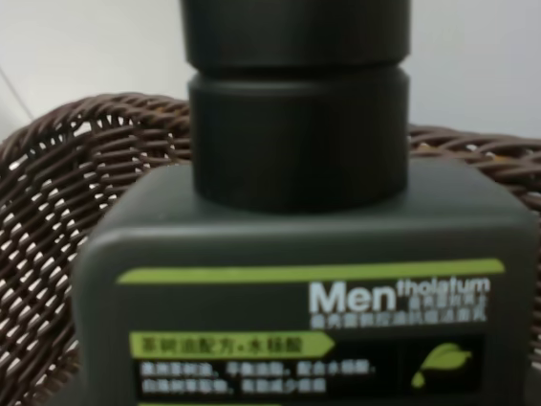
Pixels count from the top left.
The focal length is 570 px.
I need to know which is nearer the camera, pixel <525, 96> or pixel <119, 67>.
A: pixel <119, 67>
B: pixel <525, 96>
B
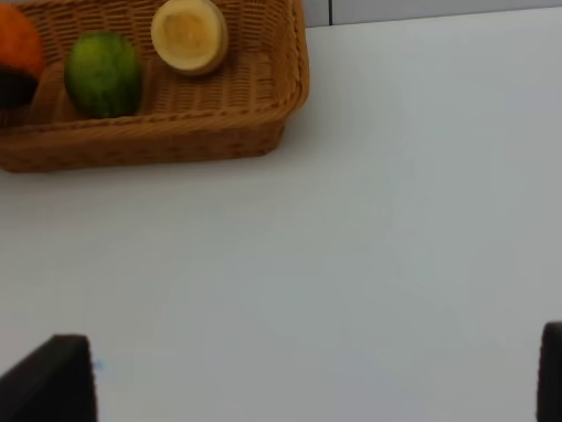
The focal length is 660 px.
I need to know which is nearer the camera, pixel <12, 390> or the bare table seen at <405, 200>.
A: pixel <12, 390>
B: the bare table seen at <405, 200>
A
